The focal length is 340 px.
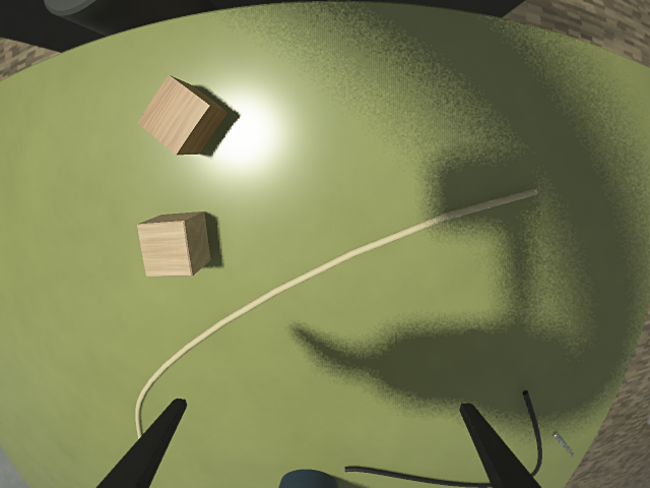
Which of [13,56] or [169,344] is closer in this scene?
[169,344]

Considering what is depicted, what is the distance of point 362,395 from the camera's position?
0.743 ft

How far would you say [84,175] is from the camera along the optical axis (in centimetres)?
19.1

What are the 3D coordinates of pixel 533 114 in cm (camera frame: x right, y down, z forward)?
(13.1, -8.1, 17.3)

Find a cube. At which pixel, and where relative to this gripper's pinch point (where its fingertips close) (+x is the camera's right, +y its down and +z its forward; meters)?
[174, 244], offset (-0.080, -0.060, 0.058)

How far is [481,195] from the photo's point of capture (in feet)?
0.615

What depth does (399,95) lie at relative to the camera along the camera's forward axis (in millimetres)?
175

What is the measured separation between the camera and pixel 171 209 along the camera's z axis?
19.6 cm

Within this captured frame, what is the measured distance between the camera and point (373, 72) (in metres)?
0.172

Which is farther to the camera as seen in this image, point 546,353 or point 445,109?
point 546,353

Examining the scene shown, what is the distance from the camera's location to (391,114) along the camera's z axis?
17.8 centimetres

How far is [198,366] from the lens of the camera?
22.5 cm

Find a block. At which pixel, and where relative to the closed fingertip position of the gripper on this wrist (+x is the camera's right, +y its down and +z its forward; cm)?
(182, 117), offset (-7.1, -12.5, 4.1)

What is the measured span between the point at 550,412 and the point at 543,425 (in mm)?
17

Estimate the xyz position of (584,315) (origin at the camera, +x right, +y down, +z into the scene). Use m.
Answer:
(0.204, 0.056, 0.207)

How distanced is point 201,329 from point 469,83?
23.3cm

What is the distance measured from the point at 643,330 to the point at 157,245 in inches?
60.94

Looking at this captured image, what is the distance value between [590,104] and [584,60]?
3.1cm

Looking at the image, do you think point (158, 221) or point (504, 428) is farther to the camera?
point (504, 428)
